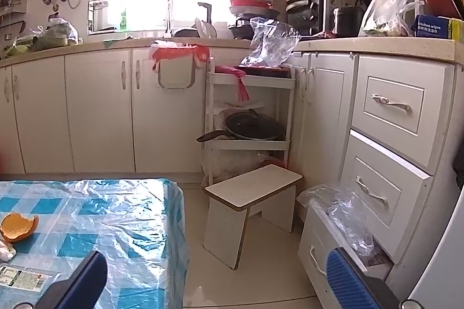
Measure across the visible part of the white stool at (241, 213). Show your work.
Physical size ~ 44.7 cm
Edge pixels: (203, 240), (299, 174)
Apparent size = sqrt((299 - 203)**2 + (240 - 174)**2) = 116 px
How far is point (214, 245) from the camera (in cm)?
97.6
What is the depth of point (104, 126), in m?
1.313
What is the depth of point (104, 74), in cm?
120.2
